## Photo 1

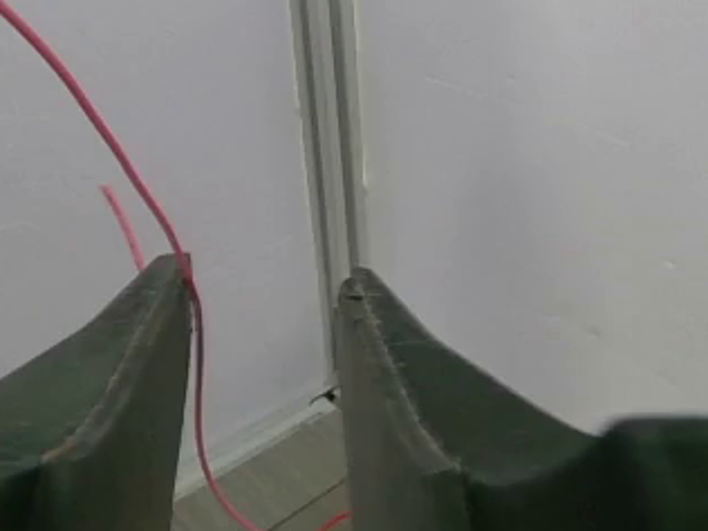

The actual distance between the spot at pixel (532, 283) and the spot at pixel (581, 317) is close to 3.6 cm.
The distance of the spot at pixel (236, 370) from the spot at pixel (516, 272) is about 22.4 cm.
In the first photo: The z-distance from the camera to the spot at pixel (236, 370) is 64.6 cm.
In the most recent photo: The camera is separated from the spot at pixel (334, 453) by 59.3 cm.
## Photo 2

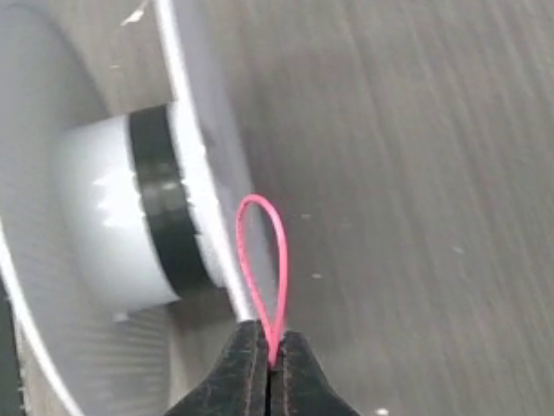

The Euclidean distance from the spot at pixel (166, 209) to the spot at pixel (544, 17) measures 27.2 cm.
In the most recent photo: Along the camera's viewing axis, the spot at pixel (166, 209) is 26.6 cm out.
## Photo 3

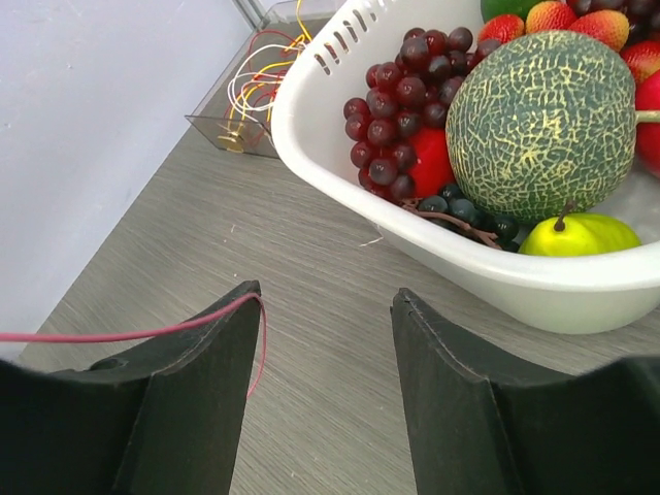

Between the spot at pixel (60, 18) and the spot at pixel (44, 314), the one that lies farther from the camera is the spot at pixel (44, 314).
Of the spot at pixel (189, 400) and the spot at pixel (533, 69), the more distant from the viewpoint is the spot at pixel (533, 69).
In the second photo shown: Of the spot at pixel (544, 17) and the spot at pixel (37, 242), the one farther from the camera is the spot at pixel (544, 17).
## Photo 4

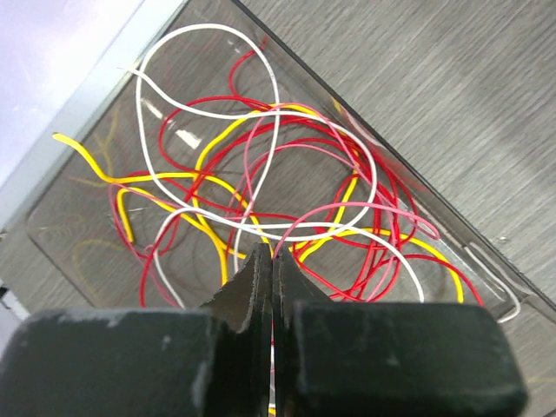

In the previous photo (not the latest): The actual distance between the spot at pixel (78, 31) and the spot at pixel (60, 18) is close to 2.4 cm.
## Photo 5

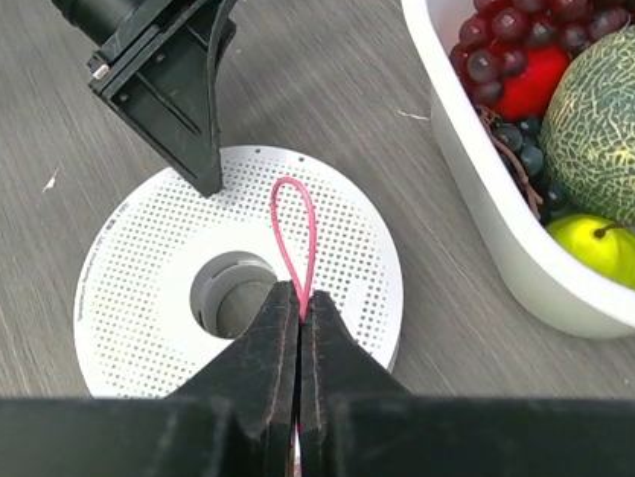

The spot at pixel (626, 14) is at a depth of 38.0 cm.
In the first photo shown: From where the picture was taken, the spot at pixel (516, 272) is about 54.0 cm away.
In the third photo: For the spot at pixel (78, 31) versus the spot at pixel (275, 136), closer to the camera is the spot at pixel (275, 136).
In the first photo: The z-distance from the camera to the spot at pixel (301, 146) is 60.6 cm.
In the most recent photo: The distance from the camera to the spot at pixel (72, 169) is 47.6 cm.
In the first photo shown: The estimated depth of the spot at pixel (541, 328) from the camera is 54.3 cm.
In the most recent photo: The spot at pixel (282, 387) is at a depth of 8.4 cm.
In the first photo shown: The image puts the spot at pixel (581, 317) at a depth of 51.2 cm.
